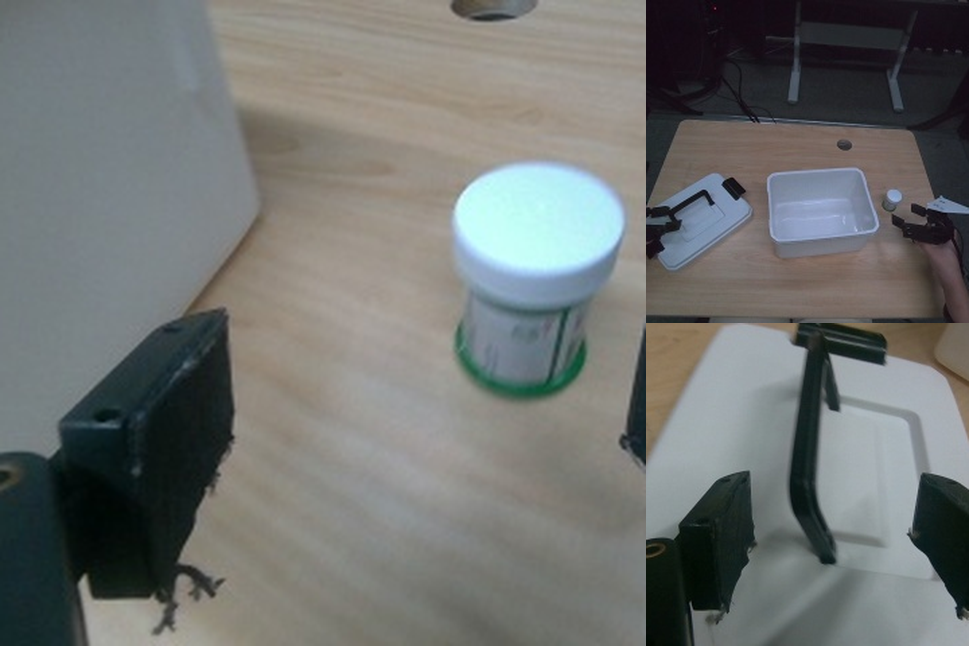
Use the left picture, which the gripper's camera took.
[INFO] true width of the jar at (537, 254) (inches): 1.3
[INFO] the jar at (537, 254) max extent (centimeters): 6.4
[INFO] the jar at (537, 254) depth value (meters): 0.134
